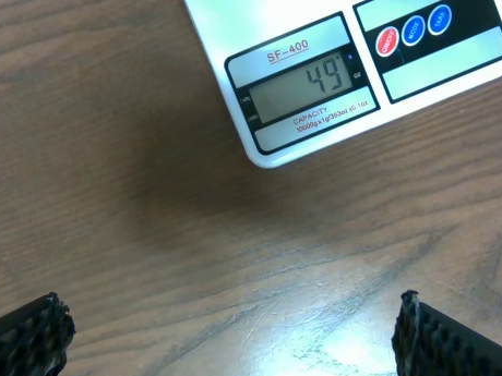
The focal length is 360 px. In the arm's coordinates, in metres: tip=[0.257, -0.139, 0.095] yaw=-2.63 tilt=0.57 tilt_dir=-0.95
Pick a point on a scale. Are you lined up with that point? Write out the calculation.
Scale: pixel (451, 60)
Where the gripper would land: (243, 276)
Gap right in the picture: about 0.107 m
Gap up in the picture: about 0.113 m
Picture right, in the arm's axes = (cos(yaw), sin(yaw)) = (cos(-2.63), sin(-2.63)) = (-0.872, -0.490)
Picture up, in the arm's axes = (-sin(yaw), cos(yaw)) = (0.490, -0.872)
Move = gap right * picture right + gap up * picture up = 0.107 * (-0.872, -0.490) + 0.113 * (0.490, -0.872) = (-0.038, -0.151) m
New position = tip + move = (0.257, -0.139) + (-0.038, -0.151) = (0.219, -0.290) m
Length of the move = sqrt((-0.038)^2 + (-0.151)^2) = 0.156 m
Lined up (within 0.02 m)? 0.156 >= 0.02, so no
